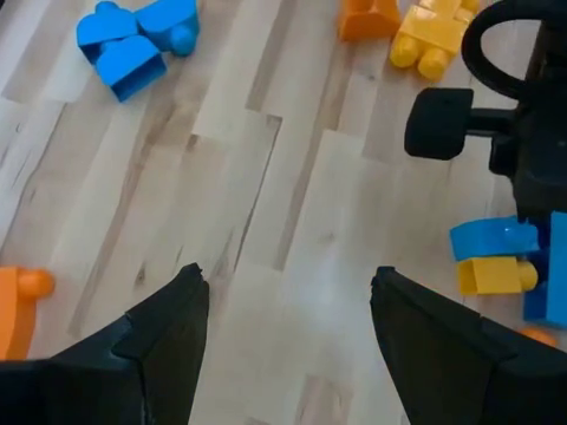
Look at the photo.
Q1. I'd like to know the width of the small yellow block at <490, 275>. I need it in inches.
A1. 1.2 inches.

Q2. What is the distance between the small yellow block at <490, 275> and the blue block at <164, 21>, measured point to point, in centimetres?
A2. 39.8 centimetres.

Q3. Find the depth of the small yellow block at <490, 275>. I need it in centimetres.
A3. 32.3 centimetres.

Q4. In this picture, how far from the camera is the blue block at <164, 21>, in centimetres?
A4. 40.0 centimetres.

